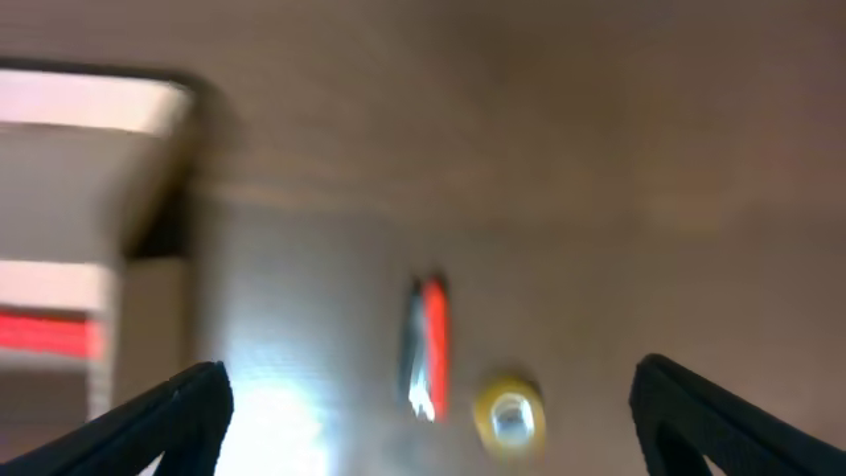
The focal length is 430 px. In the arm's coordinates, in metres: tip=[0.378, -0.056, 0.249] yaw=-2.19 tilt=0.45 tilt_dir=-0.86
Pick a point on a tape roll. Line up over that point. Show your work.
Tape roll: at (509, 417)
Going straight down, the gripper lands at: (385, 280)
Error right in the picture: about 0.102 m
Error up in the picture: about -0.113 m
Picture right, in the arm's axes = (cos(yaw), sin(yaw)) = (cos(-2.19), sin(-2.19)) = (-0.580, -0.814)
Picture up, in the arm's axes = (-sin(yaw), cos(yaw)) = (0.814, -0.580)
Move = error right * picture right + error up * picture up = 0.102 * (-0.580, -0.814) + (-0.113) * (0.814, -0.580) = (-0.151, -0.017) m
Target = tip + move = (0.378, -0.056) + (-0.151, -0.017) = (0.227, -0.073) m
Length of the move = sqrt((-0.151)^2 + (-0.017)^2) = 0.152 m
Already lined up (within 0.02 m)? 0.152 >= 0.02, so no
